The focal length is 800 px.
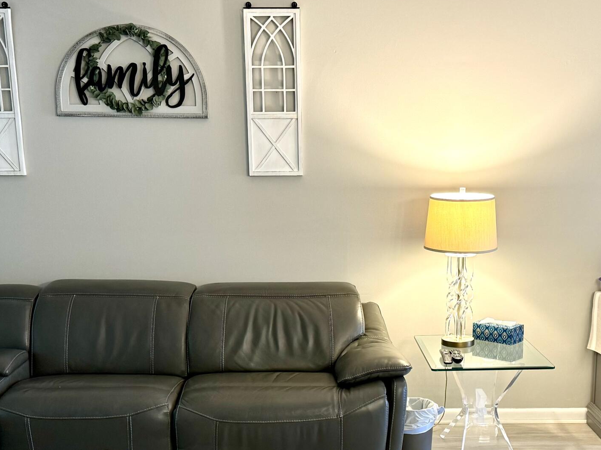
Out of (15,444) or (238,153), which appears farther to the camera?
(238,153)

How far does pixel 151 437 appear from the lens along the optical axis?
3.38 m

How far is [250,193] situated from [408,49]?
1113 mm

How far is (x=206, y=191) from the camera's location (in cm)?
433

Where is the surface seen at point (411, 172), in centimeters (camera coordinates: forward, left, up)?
(431, -60, 28)

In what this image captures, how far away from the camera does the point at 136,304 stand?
405cm

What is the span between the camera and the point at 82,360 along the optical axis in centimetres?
395

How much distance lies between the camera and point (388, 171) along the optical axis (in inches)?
170

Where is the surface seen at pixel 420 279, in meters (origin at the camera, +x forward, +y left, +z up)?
(4.36, -0.66, -0.30)

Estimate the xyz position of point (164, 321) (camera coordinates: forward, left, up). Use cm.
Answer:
(401, 68, -49)

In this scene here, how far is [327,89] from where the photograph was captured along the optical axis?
4.27 metres

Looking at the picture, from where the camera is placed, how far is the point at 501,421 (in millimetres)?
4398

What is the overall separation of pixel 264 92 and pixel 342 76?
414 mm

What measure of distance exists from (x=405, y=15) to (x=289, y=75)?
0.67 metres

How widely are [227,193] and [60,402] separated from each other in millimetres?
1450

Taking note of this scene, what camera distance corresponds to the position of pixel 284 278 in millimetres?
4366

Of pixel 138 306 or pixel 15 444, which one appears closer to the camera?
pixel 15 444

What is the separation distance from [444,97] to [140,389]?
2.16 meters

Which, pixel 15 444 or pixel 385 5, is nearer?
pixel 15 444

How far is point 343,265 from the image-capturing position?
4.35m

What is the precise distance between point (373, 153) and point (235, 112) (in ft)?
2.48
